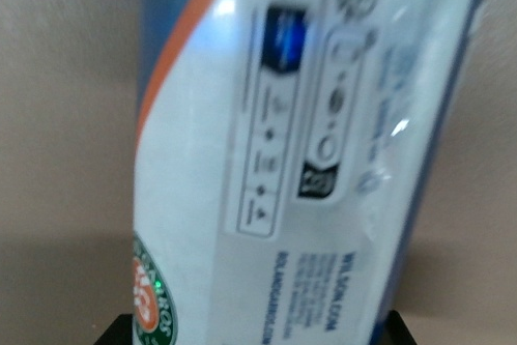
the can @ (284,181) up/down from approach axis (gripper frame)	up by 6.7 centimetres
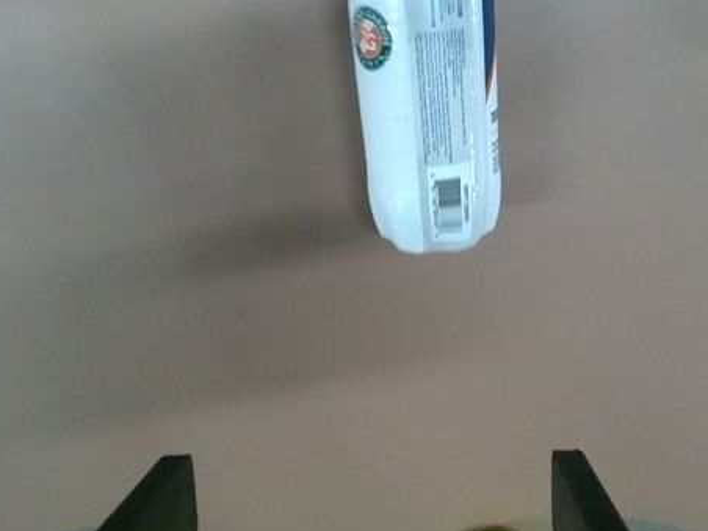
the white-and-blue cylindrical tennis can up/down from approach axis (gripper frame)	up by 12.7 centimetres
